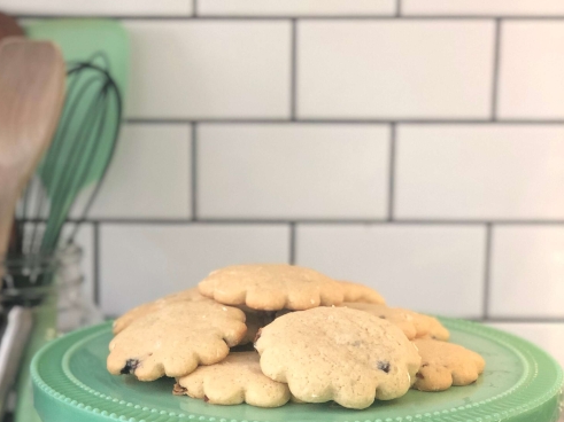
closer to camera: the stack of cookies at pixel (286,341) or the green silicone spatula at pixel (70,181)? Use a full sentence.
Of the stack of cookies at pixel (286,341) and the green silicone spatula at pixel (70,181), the camera is closer to the stack of cookies.

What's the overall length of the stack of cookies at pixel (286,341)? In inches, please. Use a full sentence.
The estimate for the length of the stack of cookies at pixel (286,341) is 7.3 in.

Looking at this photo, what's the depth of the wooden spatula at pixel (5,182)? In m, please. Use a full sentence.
The distance between the lens and the wooden spatula at pixel (5,182) is 0.823 m.

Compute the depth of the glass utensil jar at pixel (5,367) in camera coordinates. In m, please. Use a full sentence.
The range from the camera to the glass utensil jar at pixel (5,367) is 0.825 m.

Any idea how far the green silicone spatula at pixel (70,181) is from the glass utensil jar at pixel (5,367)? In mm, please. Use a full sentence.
A string stretched from the green silicone spatula at pixel (70,181) to the glass utensil jar at pixel (5,367) would measure 138 mm.

